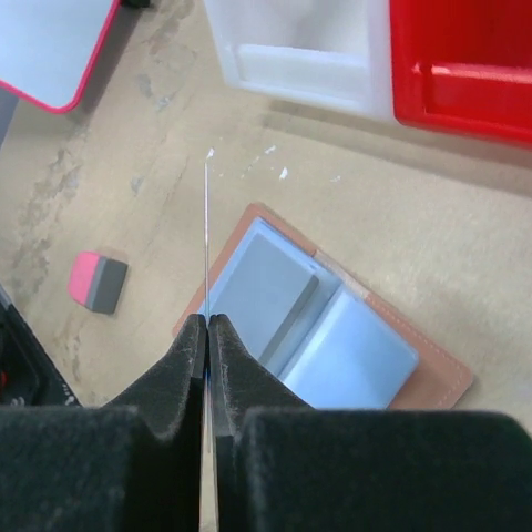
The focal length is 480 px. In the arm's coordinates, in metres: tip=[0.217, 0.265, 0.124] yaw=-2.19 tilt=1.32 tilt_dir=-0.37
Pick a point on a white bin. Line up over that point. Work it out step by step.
White bin: pixel (313, 72)
Where the gripper would land: (373, 359)
Offset right in the picture: about 0.001 m
Offset up in the picture: about 0.141 m
Picture right, in the arm's axes = (cos(yaw), sin(yaw)) = (cos(-2.19), sin(-2.19)) = (-0.580, -0.814)
Picture up, in the arm's axes = (-sin(yaw), cos(yaw)) = (0.814, -0.580)
Move = offset right * picture right + offset up * picture up = 0.001 * (-0.580, -0.814) + 0.141 * (0.814, -0.580) = (0.114, -0.083) m
Goal = tip + move = (0.217, 0.265) + (0.114, -0.083) = (0.331, 0.182) m
Length of the move = sqrt(0.114^2 + (-0.083)^2) = 0.141 m
Already lined up (within 0.02 m)? 0.141 >= 0.02, so no
